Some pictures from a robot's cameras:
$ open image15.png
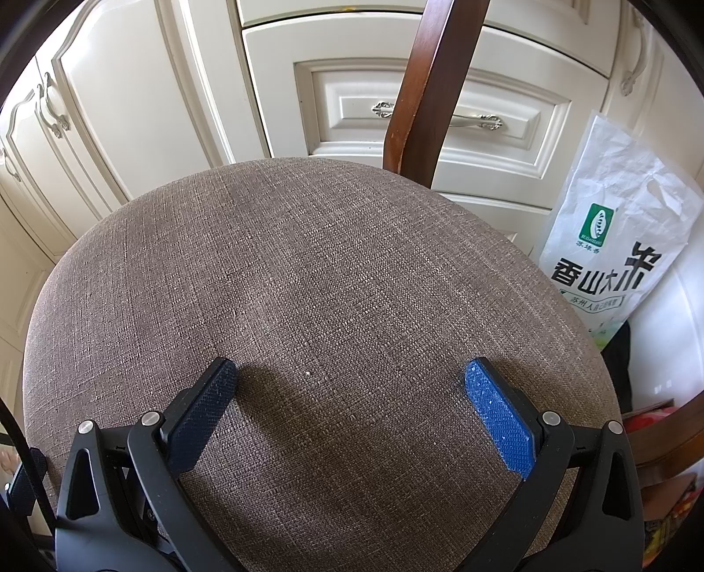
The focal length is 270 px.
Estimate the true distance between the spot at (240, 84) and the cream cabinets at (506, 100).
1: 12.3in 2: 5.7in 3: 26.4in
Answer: 1
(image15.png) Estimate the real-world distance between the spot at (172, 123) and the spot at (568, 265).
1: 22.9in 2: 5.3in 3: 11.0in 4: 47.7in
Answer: 1
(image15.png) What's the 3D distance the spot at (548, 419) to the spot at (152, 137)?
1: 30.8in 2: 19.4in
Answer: 2
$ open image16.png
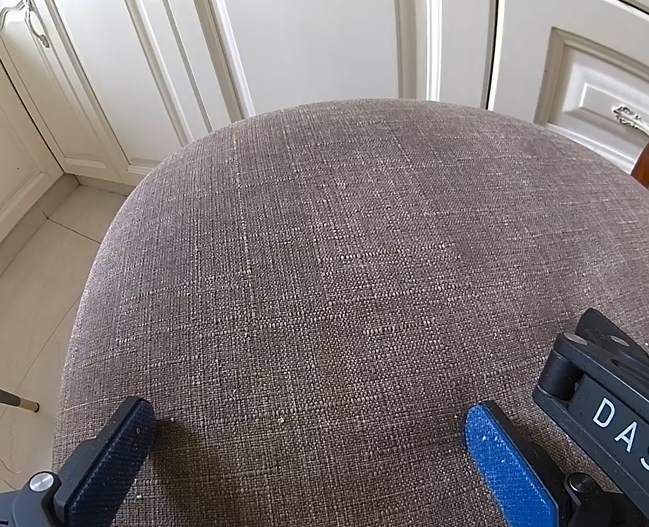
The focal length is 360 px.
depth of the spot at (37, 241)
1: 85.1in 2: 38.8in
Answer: 2
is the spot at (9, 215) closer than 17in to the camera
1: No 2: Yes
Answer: 1
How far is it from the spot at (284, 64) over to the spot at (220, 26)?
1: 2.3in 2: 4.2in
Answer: 2
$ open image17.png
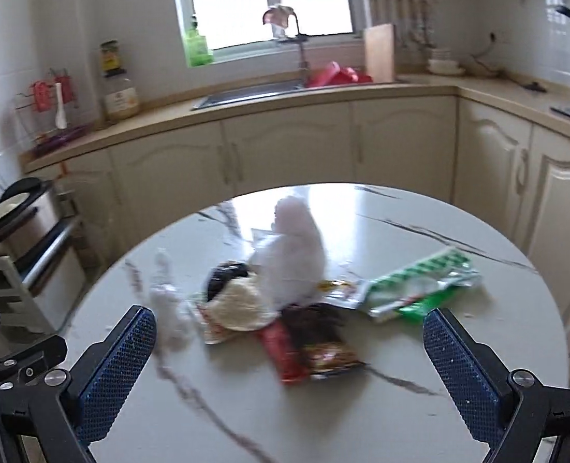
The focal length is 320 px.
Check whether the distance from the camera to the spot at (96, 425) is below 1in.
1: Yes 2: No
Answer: 2
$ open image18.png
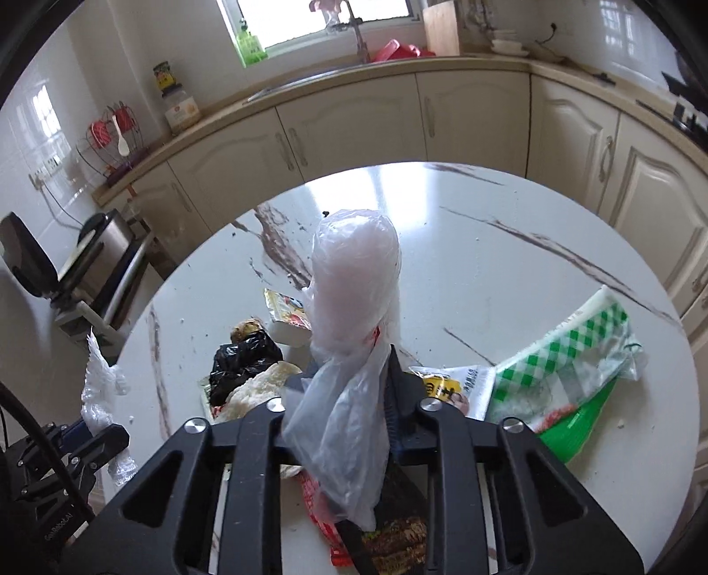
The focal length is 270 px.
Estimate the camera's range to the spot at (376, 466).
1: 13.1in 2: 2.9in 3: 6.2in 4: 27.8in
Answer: 2
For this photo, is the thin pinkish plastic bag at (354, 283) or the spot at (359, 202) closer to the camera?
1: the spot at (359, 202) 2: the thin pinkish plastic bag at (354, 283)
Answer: 2
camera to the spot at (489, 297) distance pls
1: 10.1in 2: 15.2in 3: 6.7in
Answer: 3
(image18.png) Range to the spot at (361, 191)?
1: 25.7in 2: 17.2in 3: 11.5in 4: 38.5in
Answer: 3
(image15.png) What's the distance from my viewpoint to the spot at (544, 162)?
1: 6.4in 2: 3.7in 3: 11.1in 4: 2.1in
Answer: 3
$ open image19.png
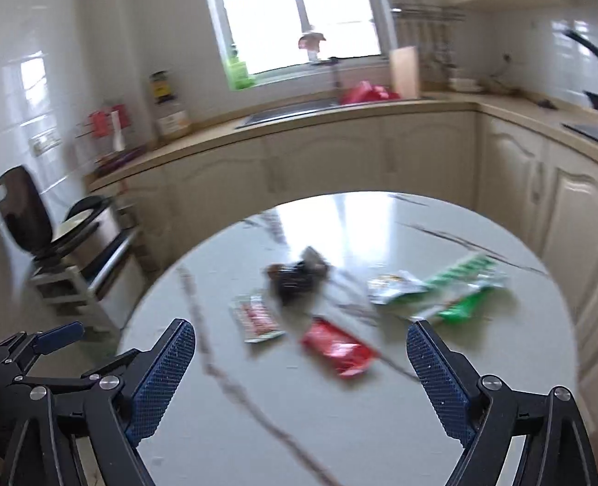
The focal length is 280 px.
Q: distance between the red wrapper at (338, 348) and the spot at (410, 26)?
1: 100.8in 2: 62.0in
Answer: 2
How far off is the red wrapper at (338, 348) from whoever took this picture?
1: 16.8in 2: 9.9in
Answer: 2
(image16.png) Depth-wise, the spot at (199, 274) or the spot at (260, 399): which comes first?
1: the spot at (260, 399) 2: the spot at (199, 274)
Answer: 1
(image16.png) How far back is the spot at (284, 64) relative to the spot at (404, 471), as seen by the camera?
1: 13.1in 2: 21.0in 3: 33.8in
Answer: 1
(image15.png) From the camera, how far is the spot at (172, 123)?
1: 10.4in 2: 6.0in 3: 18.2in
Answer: 1
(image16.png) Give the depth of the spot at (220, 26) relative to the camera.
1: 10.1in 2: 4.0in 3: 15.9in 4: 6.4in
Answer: 3
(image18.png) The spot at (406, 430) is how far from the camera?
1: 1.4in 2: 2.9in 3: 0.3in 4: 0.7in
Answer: 2
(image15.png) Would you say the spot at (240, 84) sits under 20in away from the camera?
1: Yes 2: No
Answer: 1
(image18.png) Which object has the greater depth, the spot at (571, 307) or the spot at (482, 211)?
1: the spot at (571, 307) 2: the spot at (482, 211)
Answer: 2
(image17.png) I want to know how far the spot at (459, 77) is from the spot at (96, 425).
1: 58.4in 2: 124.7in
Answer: 1
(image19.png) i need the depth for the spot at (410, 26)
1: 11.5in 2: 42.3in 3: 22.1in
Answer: 2
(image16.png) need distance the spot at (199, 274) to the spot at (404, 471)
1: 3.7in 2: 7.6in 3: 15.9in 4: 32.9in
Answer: 1
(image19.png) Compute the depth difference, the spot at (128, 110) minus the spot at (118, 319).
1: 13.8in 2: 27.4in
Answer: 1
